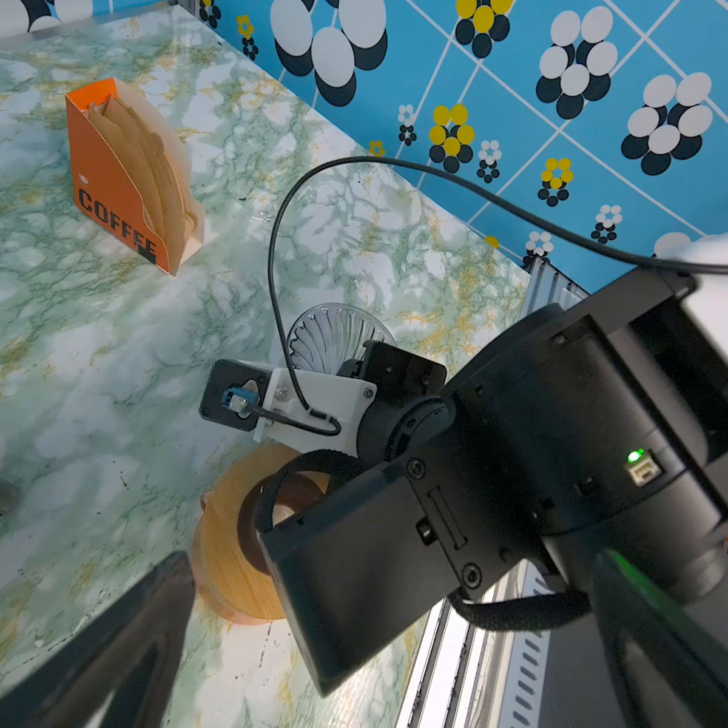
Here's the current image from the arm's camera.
the orange box at 107,198 est. width: 12 centimeters
viewer distance to the orange box at 107,198: 39 centimeters
